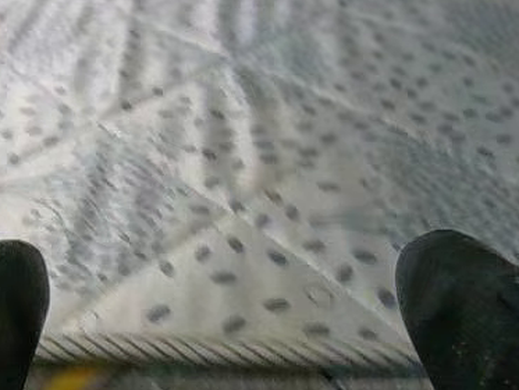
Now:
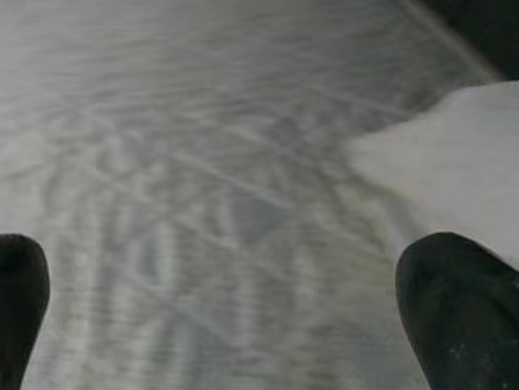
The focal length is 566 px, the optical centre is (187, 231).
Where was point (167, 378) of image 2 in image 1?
out of view
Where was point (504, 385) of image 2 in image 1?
on the gripper
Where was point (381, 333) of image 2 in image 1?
out of view
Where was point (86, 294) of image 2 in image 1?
out of view
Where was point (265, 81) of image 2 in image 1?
out of view
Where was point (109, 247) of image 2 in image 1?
out of view
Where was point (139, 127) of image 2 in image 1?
out of view
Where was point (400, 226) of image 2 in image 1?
out of view
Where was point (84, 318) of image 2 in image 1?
out of view
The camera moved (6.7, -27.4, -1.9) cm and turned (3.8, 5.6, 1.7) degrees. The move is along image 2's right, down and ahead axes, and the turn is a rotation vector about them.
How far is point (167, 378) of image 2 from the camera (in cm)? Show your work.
Same point in image 1: out of view, so can't triangulate
Depth by eye ≈ 44.8 cm
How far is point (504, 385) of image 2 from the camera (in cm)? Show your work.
Same point in image 1: it moves with the camera, so can't triangulate
Depth by eye ≈ 7.1 cm
